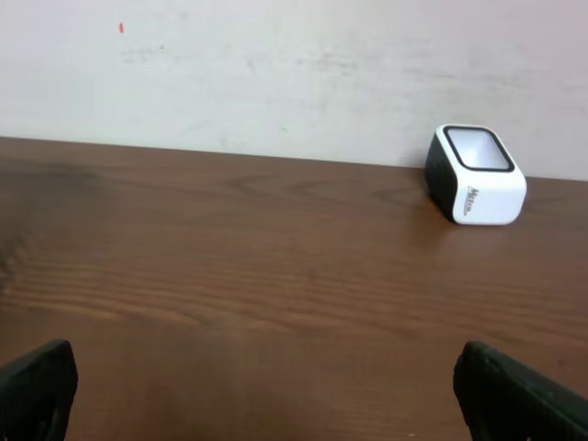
the point at column 82, row 382 depth value: 260 mm
estimated 3D distance, the point at column 527, row 301 to the point at column 107, row 153: 555 mm
the point at column 527, row 301 range from camera: 389 mm
the point at column 310, row 161 z-depth: 620 mm
estimated depth of the point at column 107, row 153: 568 mm
